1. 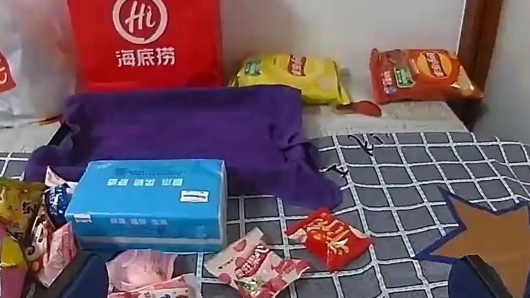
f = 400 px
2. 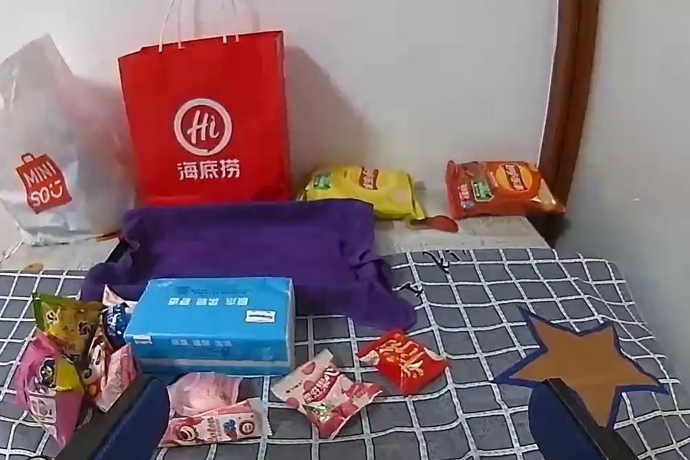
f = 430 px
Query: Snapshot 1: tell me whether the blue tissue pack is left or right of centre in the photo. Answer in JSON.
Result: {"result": "left"}
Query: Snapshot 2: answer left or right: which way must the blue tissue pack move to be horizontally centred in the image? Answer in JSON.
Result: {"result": "right"}
